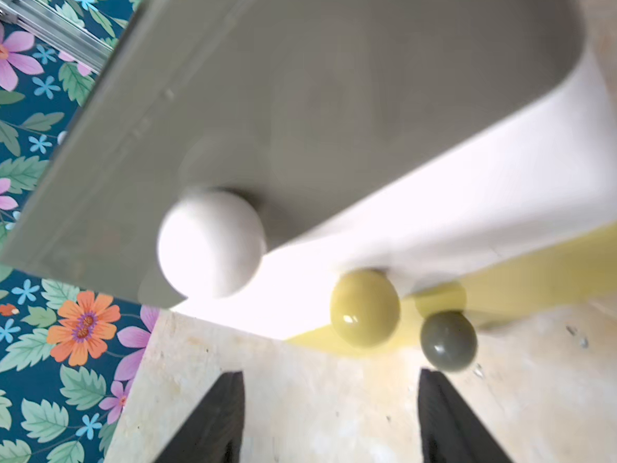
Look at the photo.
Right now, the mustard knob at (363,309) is 4.0 centimetres from the gripper tips.
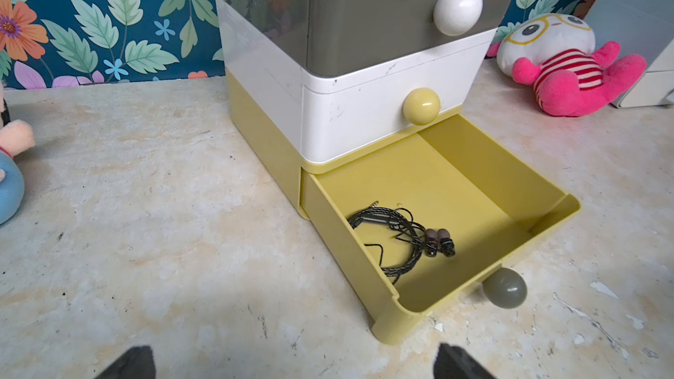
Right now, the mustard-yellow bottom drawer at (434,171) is 30.7 centimetres from the gripper tips.
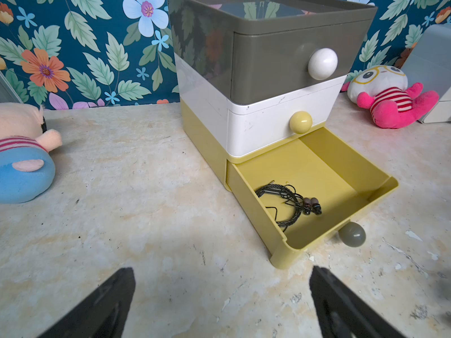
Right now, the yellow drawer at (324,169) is 31.0 centimetres from the gripper tips.
